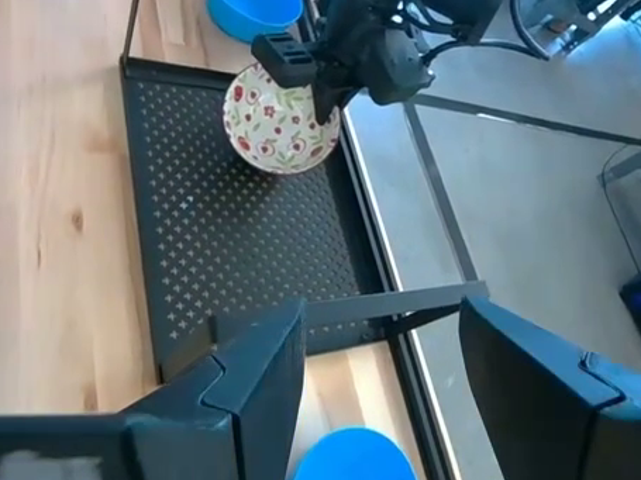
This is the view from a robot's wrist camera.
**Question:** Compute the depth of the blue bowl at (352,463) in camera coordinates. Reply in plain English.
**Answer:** The depth of the blue bowl at (352,463) is 38.5 centimetres.

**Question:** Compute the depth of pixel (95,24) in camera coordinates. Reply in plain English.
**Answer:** The depth of pixel (95,24) is 47.9 centimetres.

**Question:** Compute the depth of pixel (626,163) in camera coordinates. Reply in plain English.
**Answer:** The depth of pixel (626,163) is 268.9 centimetres.

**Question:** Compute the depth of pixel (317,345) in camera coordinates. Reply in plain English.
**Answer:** The depth of pixel (317,345) is 43.7 centimetres.

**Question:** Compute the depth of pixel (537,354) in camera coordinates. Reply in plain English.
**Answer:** The depth of pixel (537,354) is 7.3 centimetres.

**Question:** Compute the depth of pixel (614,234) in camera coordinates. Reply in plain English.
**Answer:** The depth of pixel (614,234) is 253.2 centimetres.

